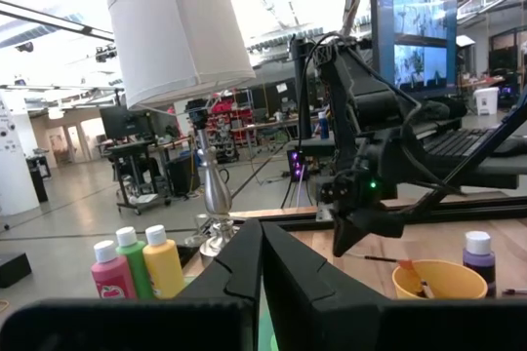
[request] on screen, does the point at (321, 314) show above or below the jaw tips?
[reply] The point at (321, 314) appears below the jaw tips in the photo.
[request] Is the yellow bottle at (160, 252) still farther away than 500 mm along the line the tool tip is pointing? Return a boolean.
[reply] false
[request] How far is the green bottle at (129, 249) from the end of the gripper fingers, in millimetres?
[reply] Around 380 mm, I'd say.
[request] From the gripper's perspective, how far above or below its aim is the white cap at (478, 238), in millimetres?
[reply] Approximately 111 mm down.
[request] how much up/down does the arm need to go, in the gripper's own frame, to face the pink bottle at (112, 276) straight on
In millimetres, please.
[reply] Looks like 213 mm down.
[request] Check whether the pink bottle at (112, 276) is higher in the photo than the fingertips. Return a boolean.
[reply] False.
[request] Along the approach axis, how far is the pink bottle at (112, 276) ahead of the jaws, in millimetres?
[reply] Still 256 mm.
